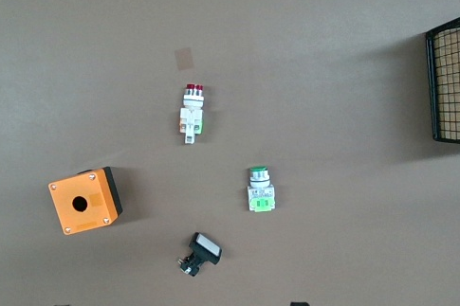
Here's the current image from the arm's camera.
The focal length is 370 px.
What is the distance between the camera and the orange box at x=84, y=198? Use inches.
19.8 inches.
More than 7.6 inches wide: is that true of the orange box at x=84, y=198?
No.
